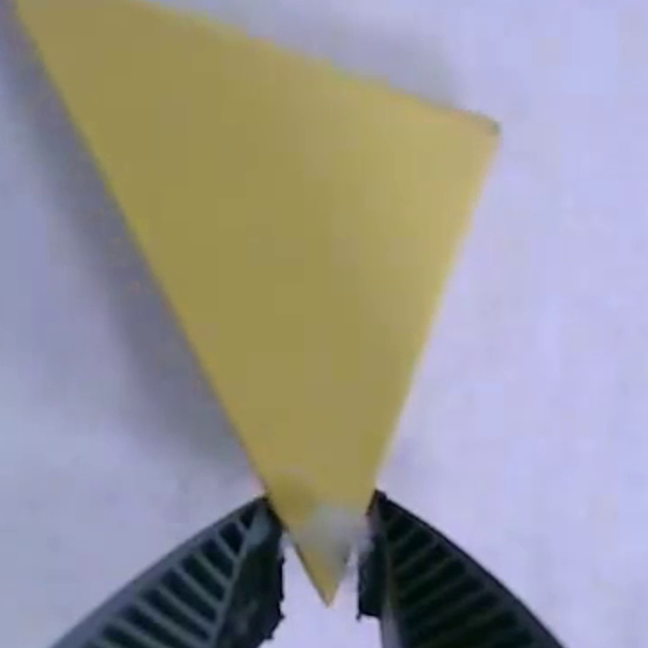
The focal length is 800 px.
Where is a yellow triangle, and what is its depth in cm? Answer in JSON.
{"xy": [293, 193], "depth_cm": 10.7}
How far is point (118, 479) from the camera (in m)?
0.130
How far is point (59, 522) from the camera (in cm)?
13.2
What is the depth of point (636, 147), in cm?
11.9
